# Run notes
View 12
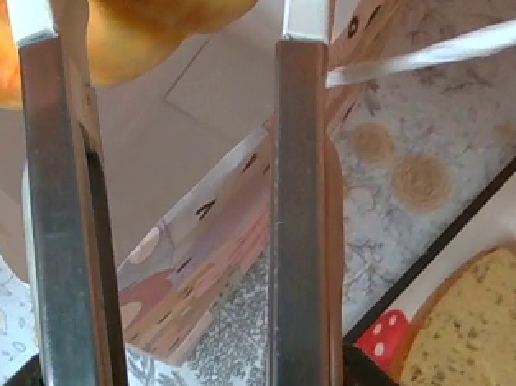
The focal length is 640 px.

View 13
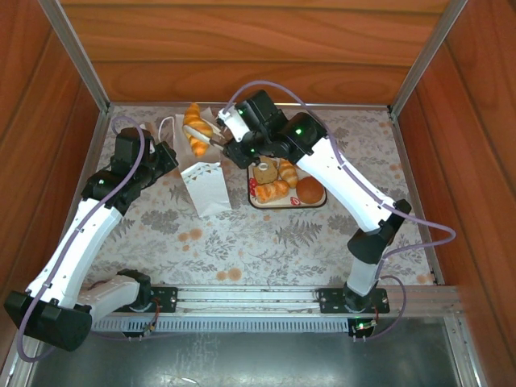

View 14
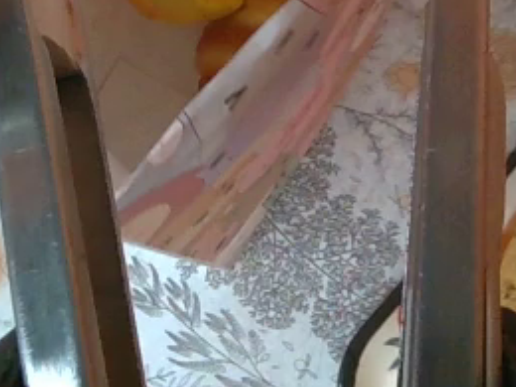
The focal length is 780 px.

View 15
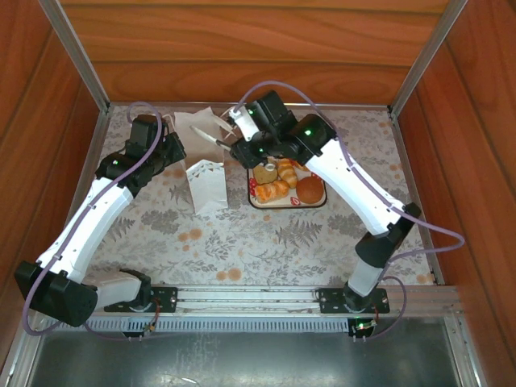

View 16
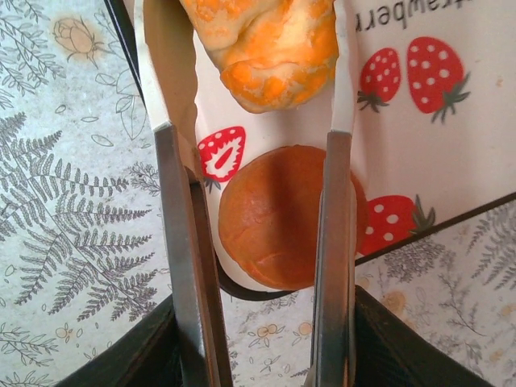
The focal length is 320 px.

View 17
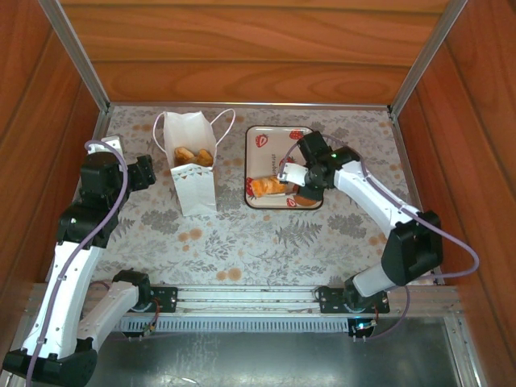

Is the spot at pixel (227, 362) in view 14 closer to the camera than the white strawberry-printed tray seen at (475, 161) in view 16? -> no
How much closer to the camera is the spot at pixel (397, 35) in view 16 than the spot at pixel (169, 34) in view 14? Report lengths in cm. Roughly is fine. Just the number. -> 19
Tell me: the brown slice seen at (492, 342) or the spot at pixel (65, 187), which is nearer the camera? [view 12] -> spot at pixel (65, 187)
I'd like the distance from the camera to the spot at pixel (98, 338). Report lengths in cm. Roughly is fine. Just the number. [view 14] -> 8
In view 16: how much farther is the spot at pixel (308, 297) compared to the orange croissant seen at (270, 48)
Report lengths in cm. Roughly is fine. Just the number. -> 15
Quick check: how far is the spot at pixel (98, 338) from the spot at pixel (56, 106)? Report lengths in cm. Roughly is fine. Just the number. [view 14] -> 2
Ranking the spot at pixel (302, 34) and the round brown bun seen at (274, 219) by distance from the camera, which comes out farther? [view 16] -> round brown bun seen at (274, 219)
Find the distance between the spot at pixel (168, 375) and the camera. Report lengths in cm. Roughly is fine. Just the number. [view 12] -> 39
